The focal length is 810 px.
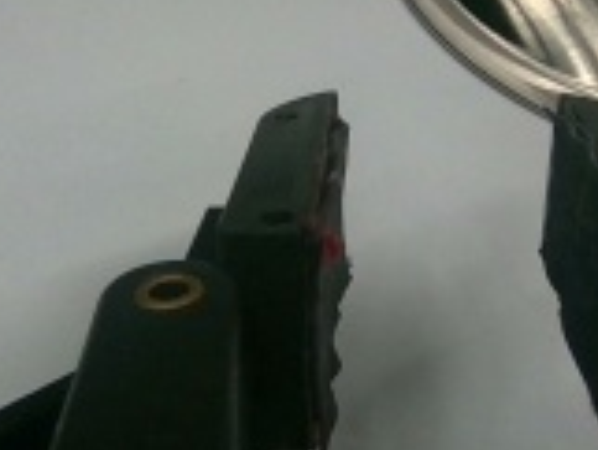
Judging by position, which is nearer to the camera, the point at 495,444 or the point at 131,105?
the point at 495,444

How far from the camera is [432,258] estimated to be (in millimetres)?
141

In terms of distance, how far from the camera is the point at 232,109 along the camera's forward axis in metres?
0.160

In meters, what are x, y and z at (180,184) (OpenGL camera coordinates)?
(-0.021, 0.008, -0.149)

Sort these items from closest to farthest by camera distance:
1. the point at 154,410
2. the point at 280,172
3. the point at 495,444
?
the point at 154,410 < the point at 280,172 < the point at 495,444

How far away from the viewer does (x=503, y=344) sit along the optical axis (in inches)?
5.21

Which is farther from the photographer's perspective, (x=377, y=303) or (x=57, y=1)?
(x=57, y=1)

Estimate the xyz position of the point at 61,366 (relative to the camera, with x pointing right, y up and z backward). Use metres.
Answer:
(-0.035, -0.021, -0.128)

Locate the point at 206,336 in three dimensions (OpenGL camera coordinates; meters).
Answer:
(-0.007, -0.009, -0.068)

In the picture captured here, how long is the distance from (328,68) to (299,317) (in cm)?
10.0

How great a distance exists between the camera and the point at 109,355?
67 mm

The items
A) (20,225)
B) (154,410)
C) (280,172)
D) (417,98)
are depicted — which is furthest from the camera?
(417,98)

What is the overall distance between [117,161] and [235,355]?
9.2 centimetres

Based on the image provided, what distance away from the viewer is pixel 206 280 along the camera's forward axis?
7.4cm

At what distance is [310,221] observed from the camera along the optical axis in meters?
0.076

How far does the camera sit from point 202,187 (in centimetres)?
14.9

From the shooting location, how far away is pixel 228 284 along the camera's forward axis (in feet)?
0.241

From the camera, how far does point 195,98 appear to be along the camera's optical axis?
161mm

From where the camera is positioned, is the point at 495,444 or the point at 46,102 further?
the point at 46,102

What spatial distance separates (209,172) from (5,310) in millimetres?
41

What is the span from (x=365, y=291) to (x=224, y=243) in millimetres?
65

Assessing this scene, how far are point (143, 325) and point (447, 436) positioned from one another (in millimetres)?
68
